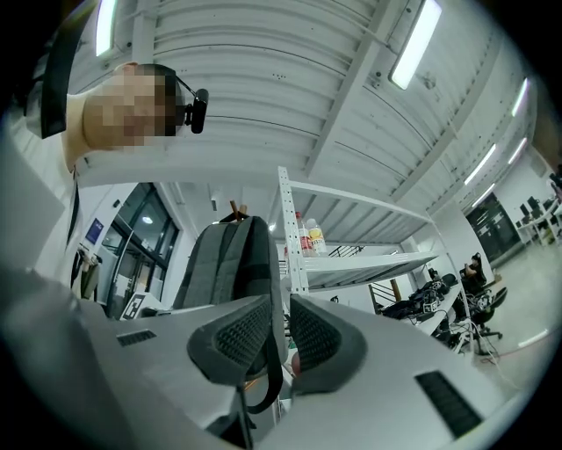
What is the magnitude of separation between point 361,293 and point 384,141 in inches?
144.35

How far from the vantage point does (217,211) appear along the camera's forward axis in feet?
15.343

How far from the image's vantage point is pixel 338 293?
141.28 inches

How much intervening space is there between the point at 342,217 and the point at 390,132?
155.6 cm

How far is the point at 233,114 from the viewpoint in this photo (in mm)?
1073

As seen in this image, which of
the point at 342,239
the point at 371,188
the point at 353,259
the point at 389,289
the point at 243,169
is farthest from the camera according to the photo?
the point at 389,289

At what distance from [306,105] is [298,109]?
10.2 centimetres

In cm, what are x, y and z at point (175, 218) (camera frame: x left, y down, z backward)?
(433.2, -35.6, -455.8)

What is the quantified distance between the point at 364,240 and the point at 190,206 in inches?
207.69

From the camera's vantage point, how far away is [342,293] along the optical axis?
354.4cm

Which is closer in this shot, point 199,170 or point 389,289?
point 199,170

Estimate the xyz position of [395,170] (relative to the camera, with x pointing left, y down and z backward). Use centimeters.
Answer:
(-191.4, -96.0, -172.5)

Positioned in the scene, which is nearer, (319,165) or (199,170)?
(199,170)

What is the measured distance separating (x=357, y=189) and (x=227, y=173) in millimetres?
2022

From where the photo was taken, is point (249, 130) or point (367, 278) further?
point (249, 130)

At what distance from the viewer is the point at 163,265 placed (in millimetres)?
3997

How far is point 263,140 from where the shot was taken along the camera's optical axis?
1348 millimetres

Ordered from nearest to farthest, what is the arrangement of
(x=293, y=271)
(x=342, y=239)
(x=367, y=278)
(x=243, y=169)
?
(x=293, y=271), (x=367, y=278), (x=342, y=239), (x=243, y=169)

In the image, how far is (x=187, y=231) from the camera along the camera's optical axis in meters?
5.404

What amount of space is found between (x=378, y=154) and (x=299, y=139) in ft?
3.849

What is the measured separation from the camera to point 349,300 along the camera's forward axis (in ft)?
10.942

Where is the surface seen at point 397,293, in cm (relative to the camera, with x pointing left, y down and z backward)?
(-362.5, 209.7, -311.3)

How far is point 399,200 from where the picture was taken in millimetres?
2136
